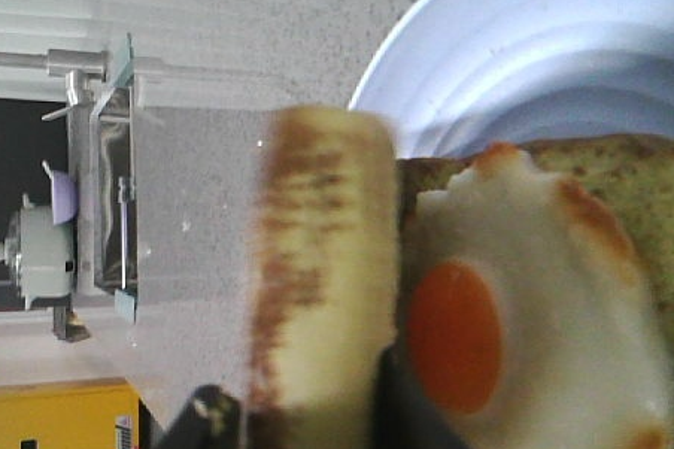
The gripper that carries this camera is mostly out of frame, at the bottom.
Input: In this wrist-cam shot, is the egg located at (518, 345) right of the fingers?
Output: yes
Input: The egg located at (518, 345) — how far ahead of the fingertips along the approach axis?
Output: 1.7 in
